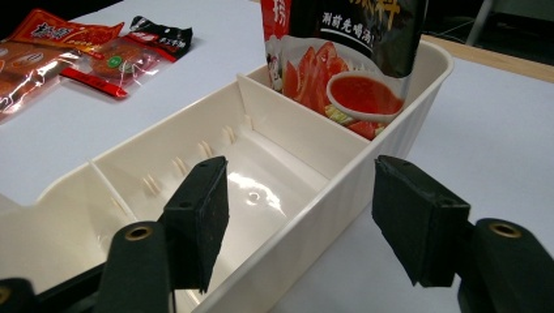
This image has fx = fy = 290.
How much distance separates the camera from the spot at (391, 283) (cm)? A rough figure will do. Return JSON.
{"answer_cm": 17}
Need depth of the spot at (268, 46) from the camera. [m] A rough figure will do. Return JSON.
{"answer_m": 0.23}
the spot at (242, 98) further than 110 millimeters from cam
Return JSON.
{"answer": true}
